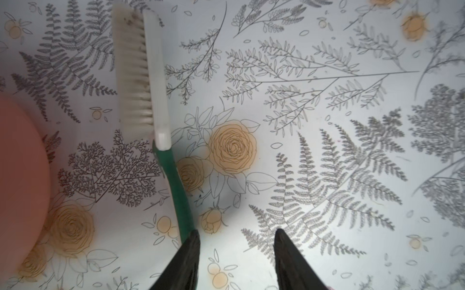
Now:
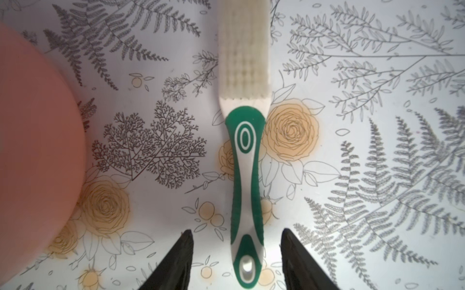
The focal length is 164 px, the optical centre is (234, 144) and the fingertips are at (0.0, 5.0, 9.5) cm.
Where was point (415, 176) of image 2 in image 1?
[340, 178]
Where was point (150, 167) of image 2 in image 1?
[111, 189]
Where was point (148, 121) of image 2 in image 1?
[108, 148]
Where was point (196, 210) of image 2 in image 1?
[154, 224]
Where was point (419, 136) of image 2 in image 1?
[340, 144]
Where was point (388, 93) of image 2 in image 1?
[311, 110]
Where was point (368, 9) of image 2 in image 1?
[289, 42]
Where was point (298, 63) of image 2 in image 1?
[234, 90]
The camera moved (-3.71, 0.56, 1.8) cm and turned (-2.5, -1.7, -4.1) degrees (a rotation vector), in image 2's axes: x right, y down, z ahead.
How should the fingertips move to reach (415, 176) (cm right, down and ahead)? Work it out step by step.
Match in image 1: (340, 178)
Lens distortion: small
Without the rotation = (340, 178) rotated by (2.5, 1.7, 4.1) degrees = (344, 179)
Parallax in x = 344 - 415 = -71 px
Pixels from centre = 344 - 234 = 110 px
Depth = (focal length * move right - pixels from centre * move ahead) / parallax = (164 * (-3.71) - 110 * 1.8) / (-71) = (-608.44 - 198) / (-71) = -806.44 / (-71) = 11.4 cm
Right of the camera = (x - centre x) * depth / focal length = (415 - 234) * 11.4 / 164 = 12.6 cm
Down from the camera = (y - centre y) * depth / focal length = (176 - 144) * 11.4 / 164 = 2.2 cm
From the fingertips = (right, down, depth) - fingertips = (12.6, 2.2, 11.4) - (0.0, 5.0, 9.5) = (12.6, -2.8, 1.9) cm
Between the fingers? no
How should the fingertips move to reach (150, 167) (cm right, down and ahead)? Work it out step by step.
Match in image 1: (111, 189)
Lens distortion: small
Without the rotation = (111, 189) rotated by (2.5, 1.7, 4.1) degrees = (117, 172)
Parallax in x = 117 - 150 = -33 px
Pixels from centre = 117 - 234 = -117 px
Depth = (focal length * move right - pixels from centre * move ahead) / parallax = (164 * (-3.71) - (-117) * 1.8) / (-33) = (-608.44 - (-210.6)) / (-33) = -397.84 / (-33) = 12.1 cm
Right of the camera = (x - centre x) * depth / focal length = (150 - 234) * 12.1 / 164 = -6.2 cm
Down from the camera = (y - centre y) * depth / focal length = (167 - 144) * 12.1 / 164 = 1.7 cm
From the fingertips = (right, down, depth) - fingertips = (-6.2, 1.7, 12.1) - (0.0, 5.0, 9.5) = (-6.2, -3.3, 2.6) cm
Between the fingers? no
